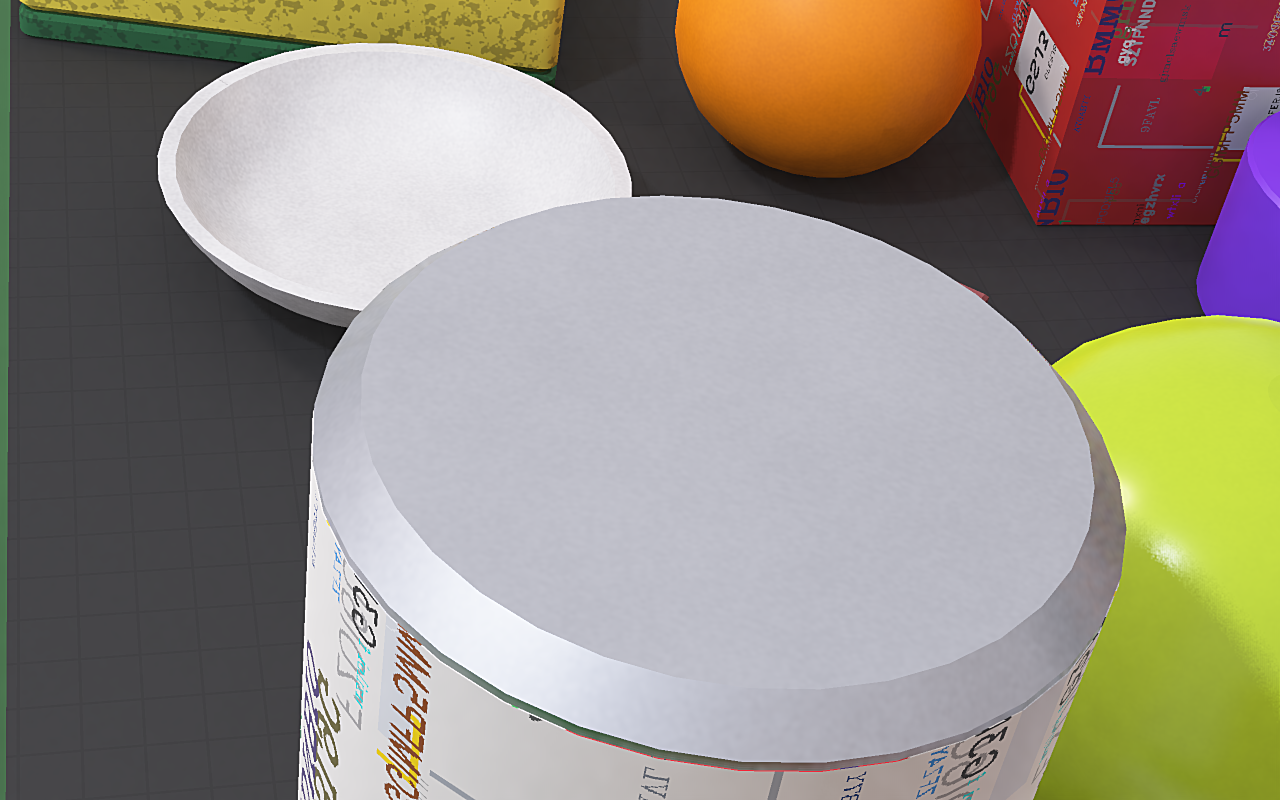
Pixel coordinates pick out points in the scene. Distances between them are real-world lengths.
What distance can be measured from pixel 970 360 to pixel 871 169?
21.2 centimetres

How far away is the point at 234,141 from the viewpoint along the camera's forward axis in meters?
0.380

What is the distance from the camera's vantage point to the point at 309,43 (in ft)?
1.370

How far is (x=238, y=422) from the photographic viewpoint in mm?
338

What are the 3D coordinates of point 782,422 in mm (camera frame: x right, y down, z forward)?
(13, 2, 185)

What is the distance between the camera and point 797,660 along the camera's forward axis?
16.3 centimetres

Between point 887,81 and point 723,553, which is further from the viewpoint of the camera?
point 887,81

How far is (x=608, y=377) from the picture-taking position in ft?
0.612

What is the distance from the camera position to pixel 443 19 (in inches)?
16.19

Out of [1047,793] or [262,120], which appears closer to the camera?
[1047,793]

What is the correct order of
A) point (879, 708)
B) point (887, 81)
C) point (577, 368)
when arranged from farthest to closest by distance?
point (887, 81)
point (577, 368)
point (879, 708)

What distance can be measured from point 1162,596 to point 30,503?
17.2 cm

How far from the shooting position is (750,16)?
0.382 m

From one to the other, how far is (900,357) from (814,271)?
0.56 inches

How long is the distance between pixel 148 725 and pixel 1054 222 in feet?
0.693

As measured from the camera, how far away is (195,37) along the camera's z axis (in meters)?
0.415

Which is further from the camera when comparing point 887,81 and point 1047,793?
point 887,81

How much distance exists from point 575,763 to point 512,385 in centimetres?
3.7

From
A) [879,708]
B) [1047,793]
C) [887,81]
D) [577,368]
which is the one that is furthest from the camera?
[887,81]

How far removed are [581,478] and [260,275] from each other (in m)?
0.174

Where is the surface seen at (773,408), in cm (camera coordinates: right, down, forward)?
(1.2, 0.1, 18.6)

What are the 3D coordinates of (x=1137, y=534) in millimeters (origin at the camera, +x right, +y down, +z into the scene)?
(60, 16, 248)

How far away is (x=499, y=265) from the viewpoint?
0.197 m
